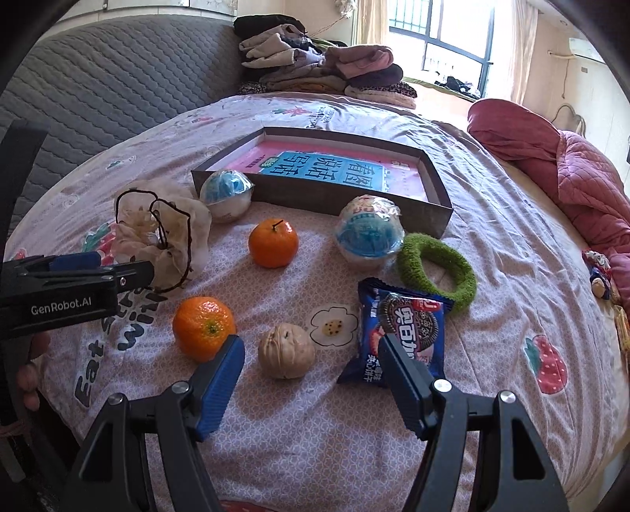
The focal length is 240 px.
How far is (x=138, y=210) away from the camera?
15.9cm

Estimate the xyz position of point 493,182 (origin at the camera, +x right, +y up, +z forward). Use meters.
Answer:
(0.389, 0.199, 0.384)

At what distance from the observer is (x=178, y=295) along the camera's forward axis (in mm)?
163

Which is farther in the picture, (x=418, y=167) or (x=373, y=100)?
(x=373, y=100)

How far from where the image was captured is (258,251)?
0.17 m

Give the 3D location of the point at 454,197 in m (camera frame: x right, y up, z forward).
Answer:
(0.213, 0.117, 0.304)

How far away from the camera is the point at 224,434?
0.10 metres

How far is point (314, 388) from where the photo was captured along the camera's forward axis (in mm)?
129

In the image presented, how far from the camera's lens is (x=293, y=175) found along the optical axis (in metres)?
0.30

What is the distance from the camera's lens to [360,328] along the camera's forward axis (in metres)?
0.14

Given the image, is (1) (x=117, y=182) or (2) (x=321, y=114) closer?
(1) (x=117, y=182)

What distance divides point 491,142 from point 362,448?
3.102 ft

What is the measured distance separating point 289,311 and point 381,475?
11.9 cm

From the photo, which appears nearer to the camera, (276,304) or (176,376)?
(176,376)

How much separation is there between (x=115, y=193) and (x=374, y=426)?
1.455 ft

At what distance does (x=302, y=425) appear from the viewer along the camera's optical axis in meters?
0.11

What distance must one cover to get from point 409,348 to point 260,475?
0.354 ft

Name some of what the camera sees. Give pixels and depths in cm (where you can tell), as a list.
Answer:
- orange (203,327): 12.4 cm
- walnut (286,351): 12.2 cm
- cookie pack (402,335)
